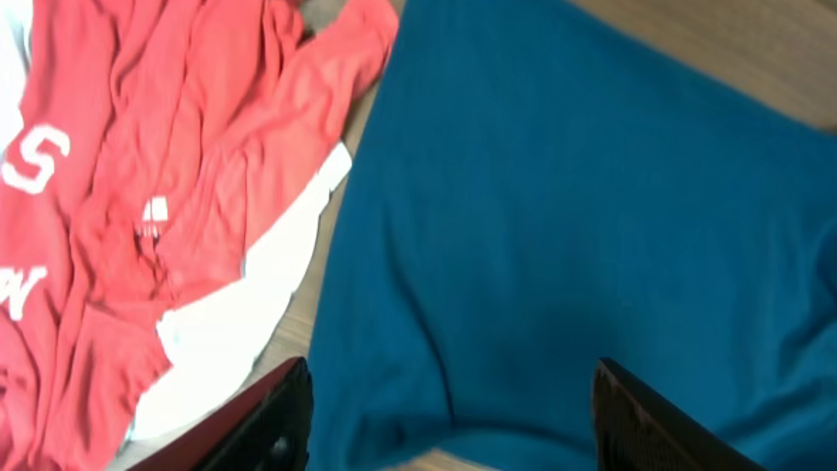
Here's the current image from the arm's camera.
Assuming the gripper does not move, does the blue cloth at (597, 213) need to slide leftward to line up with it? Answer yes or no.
Yes
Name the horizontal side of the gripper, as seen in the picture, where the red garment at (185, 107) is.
Left
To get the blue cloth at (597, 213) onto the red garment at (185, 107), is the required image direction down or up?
Up
